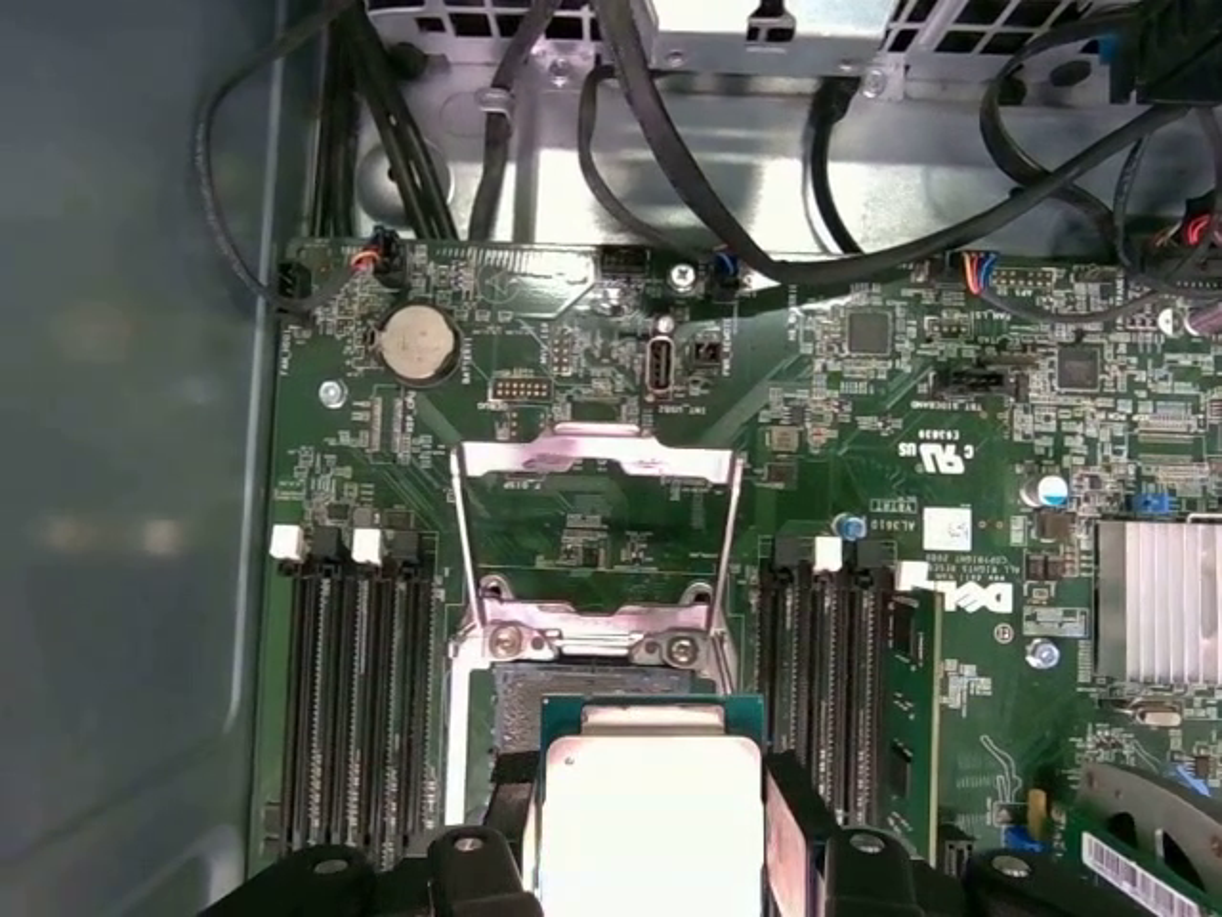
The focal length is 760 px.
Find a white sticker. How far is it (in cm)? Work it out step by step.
Pixel: (944, 524)
Edges: (923, 529), (970, 529)
Size in pixels = 970 - 923 = 47 px
Physical size ~ 1.3 cm
Distance from the camera = focal length * physical size / size in pixels = 760 * 1.3 / 47 = 21.0 cm
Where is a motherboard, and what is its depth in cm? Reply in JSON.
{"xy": [898, 511], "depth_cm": 20.5}
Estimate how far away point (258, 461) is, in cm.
20.2
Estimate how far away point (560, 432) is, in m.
0.154
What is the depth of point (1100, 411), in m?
0.206
